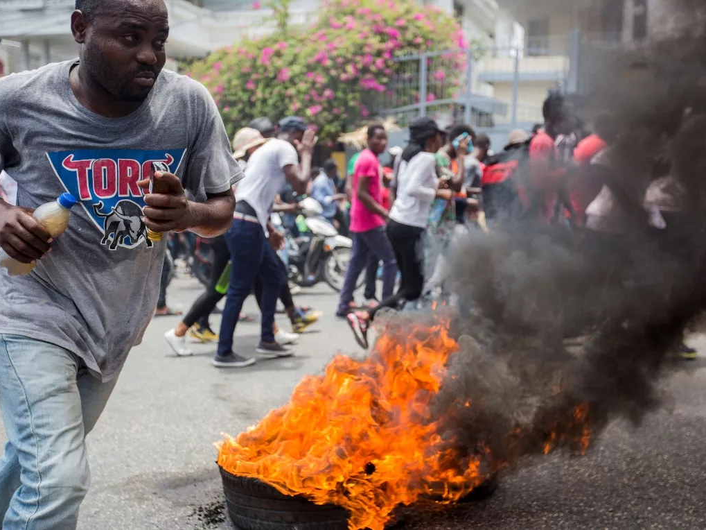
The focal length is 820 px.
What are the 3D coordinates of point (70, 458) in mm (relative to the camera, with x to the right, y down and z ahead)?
(-786, 538, 2305)

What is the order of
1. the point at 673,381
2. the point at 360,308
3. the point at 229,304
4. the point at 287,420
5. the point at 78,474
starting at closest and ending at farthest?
the point at 78,474
the point at 287,420
the point at 673,381
the point at 229,304
the point at 360,308

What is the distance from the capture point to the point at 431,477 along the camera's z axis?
3.28m

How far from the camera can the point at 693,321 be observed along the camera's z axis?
394 cm

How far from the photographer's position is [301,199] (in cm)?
1197

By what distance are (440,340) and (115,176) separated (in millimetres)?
1834

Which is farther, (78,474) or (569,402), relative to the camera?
(569,402)

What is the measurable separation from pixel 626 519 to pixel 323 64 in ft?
59.6

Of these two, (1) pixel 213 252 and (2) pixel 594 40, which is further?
(1) pixel 213 252

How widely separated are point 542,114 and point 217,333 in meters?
4.99

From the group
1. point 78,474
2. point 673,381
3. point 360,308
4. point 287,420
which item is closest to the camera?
point 78,474

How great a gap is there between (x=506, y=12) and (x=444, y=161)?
560 centimetres

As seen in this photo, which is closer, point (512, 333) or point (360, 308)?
point (512, 333)

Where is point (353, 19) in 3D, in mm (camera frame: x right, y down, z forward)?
(18, -6158, 20736)

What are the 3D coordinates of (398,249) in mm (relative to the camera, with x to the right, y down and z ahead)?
(420, -145, 7682)

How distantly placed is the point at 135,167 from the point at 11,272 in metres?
0.48

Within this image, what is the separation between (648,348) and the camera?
150 inches

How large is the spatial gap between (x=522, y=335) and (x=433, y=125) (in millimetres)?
4325

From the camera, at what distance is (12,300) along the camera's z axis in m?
2.47

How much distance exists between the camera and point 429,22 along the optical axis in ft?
63.6

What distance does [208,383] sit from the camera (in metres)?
6.25

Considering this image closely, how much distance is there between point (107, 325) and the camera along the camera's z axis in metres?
2.57

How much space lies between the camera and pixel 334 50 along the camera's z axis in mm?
20525
